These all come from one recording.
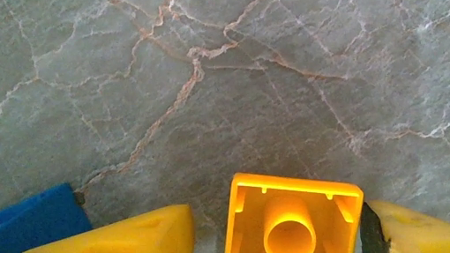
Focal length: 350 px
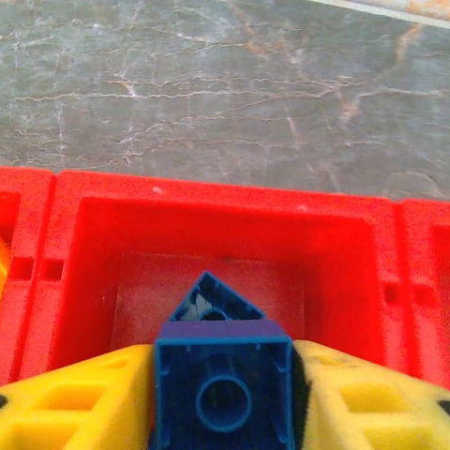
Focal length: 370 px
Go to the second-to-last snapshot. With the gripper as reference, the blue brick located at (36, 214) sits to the left.
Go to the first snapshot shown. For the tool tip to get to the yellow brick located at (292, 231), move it 0.4 cm right, 0.1 cm down and 0.3 cm back.
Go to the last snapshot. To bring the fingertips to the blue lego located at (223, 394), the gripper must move 0.1 cm right, 0.2 cm down and 0.8 cm back.
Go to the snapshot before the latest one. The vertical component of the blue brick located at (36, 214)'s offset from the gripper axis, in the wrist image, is 0.5 cm up.
